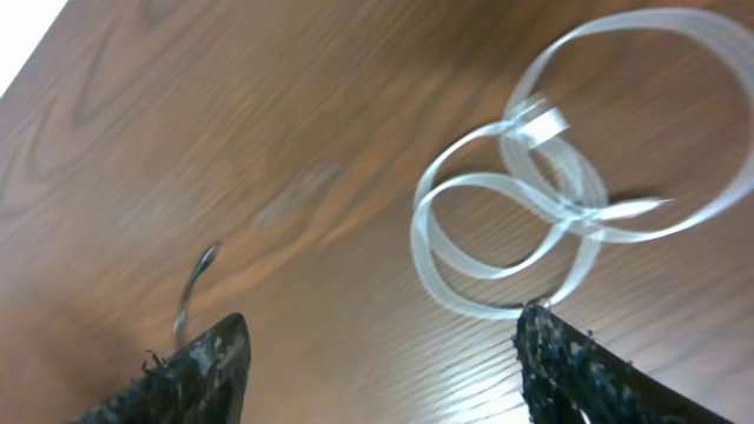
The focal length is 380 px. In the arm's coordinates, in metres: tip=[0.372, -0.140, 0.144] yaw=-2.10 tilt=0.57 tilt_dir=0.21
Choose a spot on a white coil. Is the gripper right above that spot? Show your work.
White coil: pixel (571, 205)
Where the gripper would land: (473, 262)
Offset right in the picture ~ 0.054 m
Offset up in the picture ~ 0.035 m
Picture right, in the arm's axes = (cos(yaw), sin(yaw)) = (cos(-2.10), sin(-2.10)) = (-0.505, -0.863)
Picture up, in the arm's axes = (-sin(yaw), cos(yaw)) = (0.863, -0.505)
Move = offset right * picture right + offset up * picture up = 0.054 * (-0.505, -0.863) + 0.035 * (0.863, -0.505) = (0.003, -0.064) m
Goal = tip + move = (0.372, -0.140) + (0.003, -0.064) = (0.375, -0.204) m
Length of the move = sqrt(0.003**2 + (-0.064)**2) = 0.064 m
Lined up (within 0.02 m)? 0.064 >= 0.02, so no
